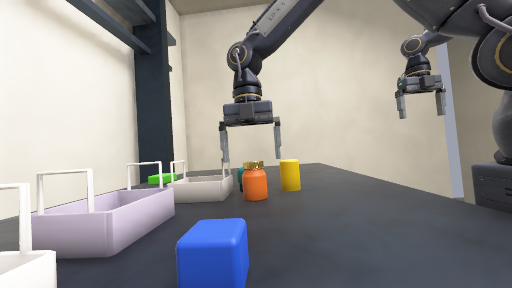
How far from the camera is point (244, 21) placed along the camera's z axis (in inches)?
87.02

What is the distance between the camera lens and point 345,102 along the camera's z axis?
2.083m

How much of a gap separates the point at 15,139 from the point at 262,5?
2387mm

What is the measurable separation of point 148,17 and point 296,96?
1.495 meters

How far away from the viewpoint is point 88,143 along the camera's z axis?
1.034 meters

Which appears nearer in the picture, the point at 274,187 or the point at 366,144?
the point at 274,187

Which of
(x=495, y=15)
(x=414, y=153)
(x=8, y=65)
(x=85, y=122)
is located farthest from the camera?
(x=414, y=153)

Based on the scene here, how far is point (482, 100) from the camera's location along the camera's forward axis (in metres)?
1.790

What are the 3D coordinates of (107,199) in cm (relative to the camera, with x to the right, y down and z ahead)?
(-27.5, 10.3, 35.0)

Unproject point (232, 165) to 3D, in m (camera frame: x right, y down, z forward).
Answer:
(-0.269, 0.247, 2.168)

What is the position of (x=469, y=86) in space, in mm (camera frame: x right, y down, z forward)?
(2141, -577, 1895)

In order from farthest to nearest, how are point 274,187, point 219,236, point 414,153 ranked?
point 414,153 → point 274,187 → point 219,236

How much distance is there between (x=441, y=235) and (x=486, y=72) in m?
0.239

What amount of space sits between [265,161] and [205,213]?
1.782 metres

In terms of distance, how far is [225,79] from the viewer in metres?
2.207

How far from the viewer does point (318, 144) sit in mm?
2093

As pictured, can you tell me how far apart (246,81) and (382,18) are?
99.03 inches

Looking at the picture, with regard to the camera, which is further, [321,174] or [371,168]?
[371,168]

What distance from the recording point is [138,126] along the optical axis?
136.5 cm

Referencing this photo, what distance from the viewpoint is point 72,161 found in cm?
94.4

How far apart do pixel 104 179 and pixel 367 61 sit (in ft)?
8.467

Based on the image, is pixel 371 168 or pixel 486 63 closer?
pixel 486 63

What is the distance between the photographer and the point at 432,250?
19.2 cm
